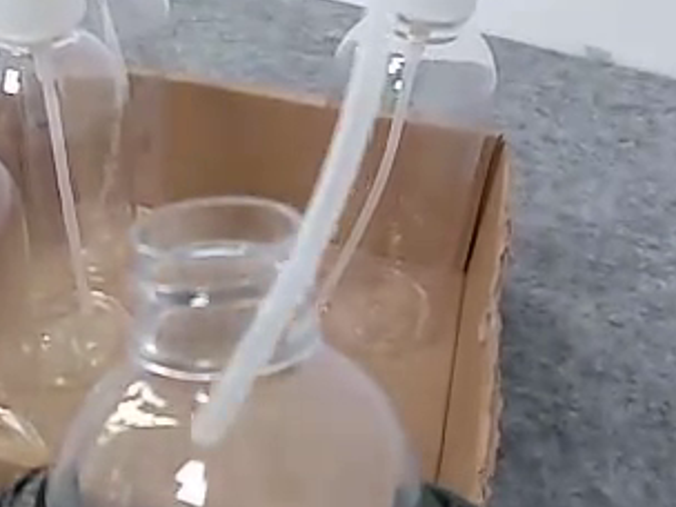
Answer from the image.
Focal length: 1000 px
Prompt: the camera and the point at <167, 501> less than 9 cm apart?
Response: No.

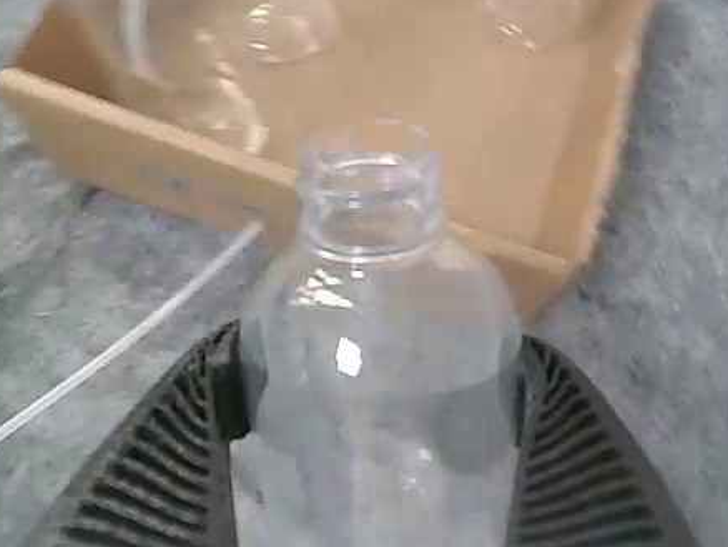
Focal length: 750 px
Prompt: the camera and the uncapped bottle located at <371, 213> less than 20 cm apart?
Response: Yes.

